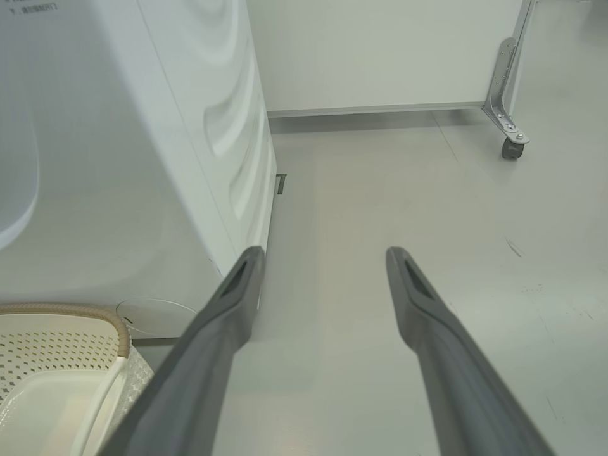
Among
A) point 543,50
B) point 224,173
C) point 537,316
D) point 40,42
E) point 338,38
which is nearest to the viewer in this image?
point 40,42

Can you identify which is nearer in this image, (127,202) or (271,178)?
(127,202)

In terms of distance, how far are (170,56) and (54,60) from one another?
0.077 metres

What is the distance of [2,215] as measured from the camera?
30.0cm

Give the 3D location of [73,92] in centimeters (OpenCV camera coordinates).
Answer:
(-15.5, -9.1, 21.2)

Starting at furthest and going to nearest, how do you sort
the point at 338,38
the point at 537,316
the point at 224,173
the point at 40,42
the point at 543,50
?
the point at 543,50 → the point at 338,38 → the point at 537,316 → the point at 224,173 → the point at 40,42

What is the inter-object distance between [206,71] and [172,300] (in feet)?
0.860

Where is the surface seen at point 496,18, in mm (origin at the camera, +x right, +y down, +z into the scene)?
(438, -478, 701)

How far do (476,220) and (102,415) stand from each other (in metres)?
0.659

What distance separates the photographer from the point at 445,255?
1.808ft

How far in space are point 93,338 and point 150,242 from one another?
0.621ft

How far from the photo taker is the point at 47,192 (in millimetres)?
264

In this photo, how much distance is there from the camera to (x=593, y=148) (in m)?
0.756

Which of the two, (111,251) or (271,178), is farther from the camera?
(271,178)

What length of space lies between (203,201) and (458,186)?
1.963ft

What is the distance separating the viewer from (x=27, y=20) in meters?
0.184

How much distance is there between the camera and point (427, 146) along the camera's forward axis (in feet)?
2.736

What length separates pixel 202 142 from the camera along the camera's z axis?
0.993ft

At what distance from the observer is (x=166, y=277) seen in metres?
0.346

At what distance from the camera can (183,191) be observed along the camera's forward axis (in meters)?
0.267

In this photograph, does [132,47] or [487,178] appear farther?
[487,178]

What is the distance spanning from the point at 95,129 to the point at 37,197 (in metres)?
0.102

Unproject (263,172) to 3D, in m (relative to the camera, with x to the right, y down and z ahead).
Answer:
(-0.079, -0.108, 0.612)
